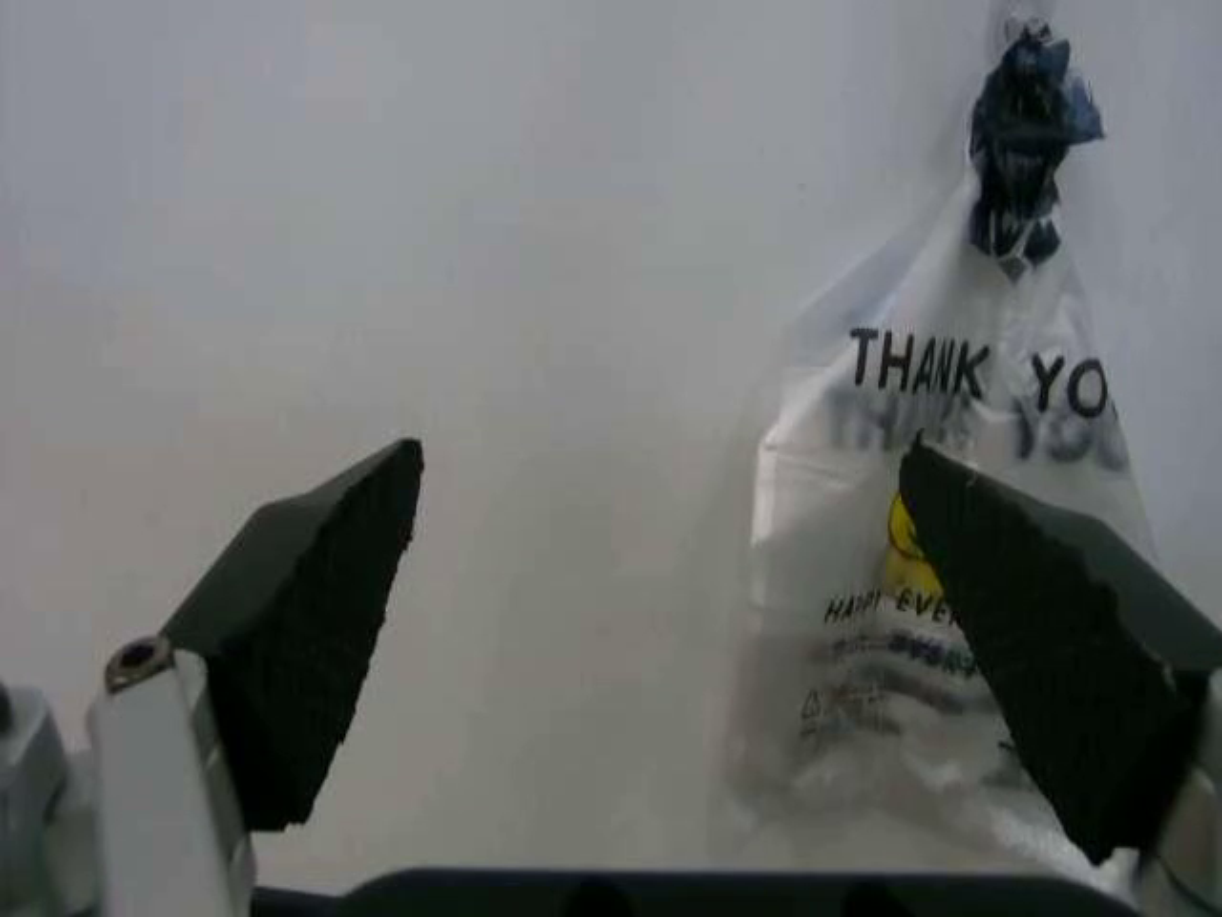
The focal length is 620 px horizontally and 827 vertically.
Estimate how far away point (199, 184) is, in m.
0.43
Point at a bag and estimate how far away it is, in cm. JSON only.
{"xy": [951, 339], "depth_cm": 43.3}
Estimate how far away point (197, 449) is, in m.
0.47
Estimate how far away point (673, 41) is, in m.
0.41
